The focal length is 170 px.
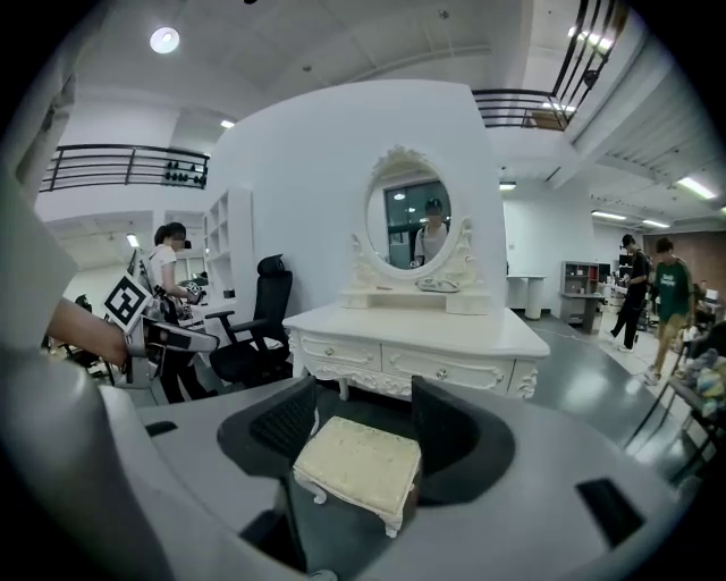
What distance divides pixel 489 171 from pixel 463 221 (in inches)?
10.99

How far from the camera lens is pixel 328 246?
103.4 cm

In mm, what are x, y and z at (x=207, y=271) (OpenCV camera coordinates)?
(-2003, -291, 1759)

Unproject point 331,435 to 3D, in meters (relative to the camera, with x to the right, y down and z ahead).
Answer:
(-0.106, 0.484, 0.489)

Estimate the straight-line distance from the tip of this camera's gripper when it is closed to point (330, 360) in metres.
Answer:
0.571

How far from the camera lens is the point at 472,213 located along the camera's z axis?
0.646m

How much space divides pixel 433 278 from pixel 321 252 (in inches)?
28.01

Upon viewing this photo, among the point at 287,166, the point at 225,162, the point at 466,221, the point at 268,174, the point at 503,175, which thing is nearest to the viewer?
the point at 466,221

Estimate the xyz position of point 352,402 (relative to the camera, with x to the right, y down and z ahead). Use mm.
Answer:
(-77, 795, 1145)

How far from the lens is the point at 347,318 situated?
2.359ft

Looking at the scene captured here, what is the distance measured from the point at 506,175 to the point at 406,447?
12.055ft

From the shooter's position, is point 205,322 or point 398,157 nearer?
point 398,157

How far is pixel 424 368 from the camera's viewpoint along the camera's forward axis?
1.500 feet

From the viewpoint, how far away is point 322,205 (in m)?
0.996

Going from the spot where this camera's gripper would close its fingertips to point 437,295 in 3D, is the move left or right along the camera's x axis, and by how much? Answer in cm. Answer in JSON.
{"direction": "right", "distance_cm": 31.4}

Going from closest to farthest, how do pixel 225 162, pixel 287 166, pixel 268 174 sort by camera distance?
pixel 287 166, pixel 268 174, pixel 225 162

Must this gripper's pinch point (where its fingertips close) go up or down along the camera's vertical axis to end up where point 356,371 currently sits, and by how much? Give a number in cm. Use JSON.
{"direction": "down", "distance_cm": 22.6}

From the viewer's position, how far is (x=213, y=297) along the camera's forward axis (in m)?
1.757

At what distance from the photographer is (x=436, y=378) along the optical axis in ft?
1.438

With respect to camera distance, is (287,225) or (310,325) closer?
(310,325)

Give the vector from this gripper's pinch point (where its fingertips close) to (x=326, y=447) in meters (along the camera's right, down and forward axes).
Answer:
(-0.111, 0.442, 0.333)

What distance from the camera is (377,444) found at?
444mm

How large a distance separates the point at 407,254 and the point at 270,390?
839 millimetres

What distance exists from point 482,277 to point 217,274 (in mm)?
2474

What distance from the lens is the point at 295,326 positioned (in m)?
0.680

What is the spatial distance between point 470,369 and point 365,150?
3.639ft

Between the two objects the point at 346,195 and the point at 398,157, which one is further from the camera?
the point at 346,195
